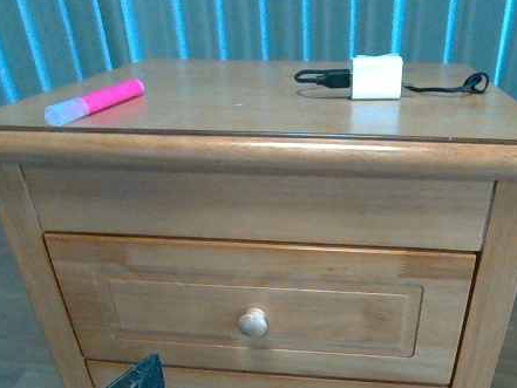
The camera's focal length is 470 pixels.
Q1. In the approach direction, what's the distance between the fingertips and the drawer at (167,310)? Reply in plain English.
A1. 28.1 cm ahead.

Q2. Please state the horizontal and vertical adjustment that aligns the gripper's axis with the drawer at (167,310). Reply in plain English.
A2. Move the gripper 14.2 cm to the left and 19.0 cm down.

